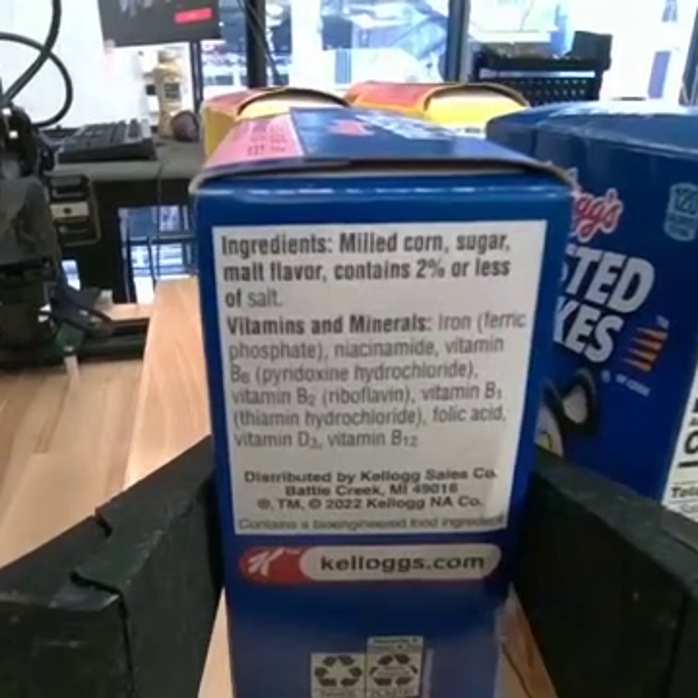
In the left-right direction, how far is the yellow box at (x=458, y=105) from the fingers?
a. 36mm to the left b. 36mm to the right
b.
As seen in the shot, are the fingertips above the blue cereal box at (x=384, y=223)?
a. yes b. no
b.
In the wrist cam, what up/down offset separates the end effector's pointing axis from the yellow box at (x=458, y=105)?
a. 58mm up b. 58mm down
a.
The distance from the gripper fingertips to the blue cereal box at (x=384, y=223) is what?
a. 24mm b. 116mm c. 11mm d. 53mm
d.
